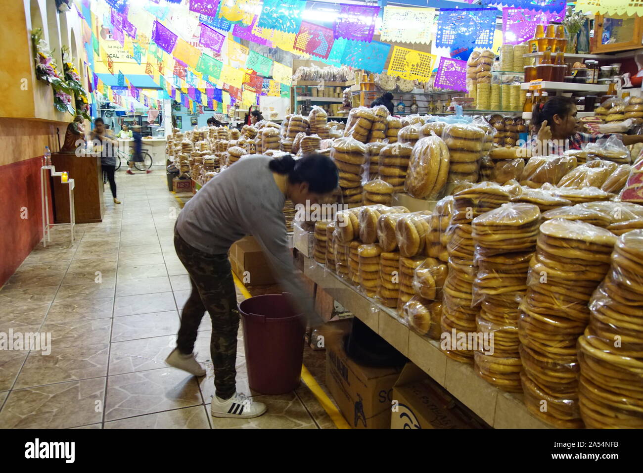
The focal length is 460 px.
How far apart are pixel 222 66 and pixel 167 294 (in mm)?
9777

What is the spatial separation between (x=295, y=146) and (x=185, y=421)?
270 cm

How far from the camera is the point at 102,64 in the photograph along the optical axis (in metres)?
19.8

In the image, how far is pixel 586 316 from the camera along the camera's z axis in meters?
1.26

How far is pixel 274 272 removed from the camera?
2350mm

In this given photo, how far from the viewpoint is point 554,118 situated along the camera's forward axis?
378 cm

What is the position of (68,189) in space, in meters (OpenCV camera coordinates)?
(-4.40, -0.81, 7.93)

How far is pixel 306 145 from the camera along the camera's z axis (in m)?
4.18

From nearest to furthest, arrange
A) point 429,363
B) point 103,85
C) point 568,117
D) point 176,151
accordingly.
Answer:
point 429,363, point 568,117, point 176,151, point 103,85

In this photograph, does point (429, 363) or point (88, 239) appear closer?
point (429, 363)

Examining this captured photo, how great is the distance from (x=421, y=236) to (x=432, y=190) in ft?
2.29

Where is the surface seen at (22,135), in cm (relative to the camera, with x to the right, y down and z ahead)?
(-403, -136, 616)

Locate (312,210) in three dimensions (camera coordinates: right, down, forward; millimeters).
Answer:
(-61, -184, 3234)

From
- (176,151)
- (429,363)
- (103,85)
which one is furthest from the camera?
(103,85)

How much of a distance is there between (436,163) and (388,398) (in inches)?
51.9

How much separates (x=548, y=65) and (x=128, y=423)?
16.9 ft

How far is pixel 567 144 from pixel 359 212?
2425mm

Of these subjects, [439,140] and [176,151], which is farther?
[176,151]

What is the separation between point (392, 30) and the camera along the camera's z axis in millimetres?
6543

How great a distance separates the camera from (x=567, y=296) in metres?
1.28

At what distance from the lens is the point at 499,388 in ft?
4.92

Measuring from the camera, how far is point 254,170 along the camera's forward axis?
2.37 meters

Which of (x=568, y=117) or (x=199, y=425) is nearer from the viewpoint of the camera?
(x=199, y=425)
